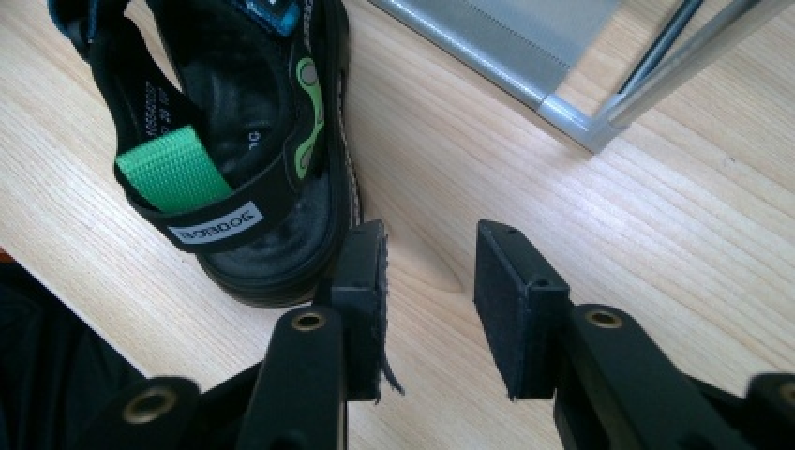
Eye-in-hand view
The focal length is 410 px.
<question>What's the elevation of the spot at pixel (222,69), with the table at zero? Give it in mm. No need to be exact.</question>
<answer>21</answer>
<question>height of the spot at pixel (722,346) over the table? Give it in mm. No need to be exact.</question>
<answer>0</answer>
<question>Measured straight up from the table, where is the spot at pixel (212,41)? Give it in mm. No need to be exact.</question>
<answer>22</answer>
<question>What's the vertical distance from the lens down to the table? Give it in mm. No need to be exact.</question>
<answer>190</answer>
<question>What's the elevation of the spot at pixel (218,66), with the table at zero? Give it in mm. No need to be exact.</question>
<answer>22</answer>
